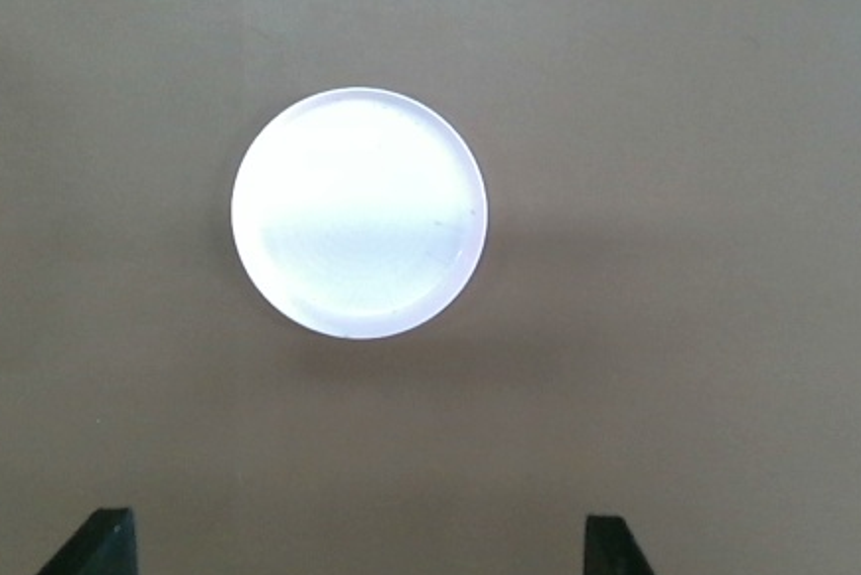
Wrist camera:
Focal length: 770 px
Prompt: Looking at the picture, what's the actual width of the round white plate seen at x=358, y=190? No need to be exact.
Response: Approximately 19 cm

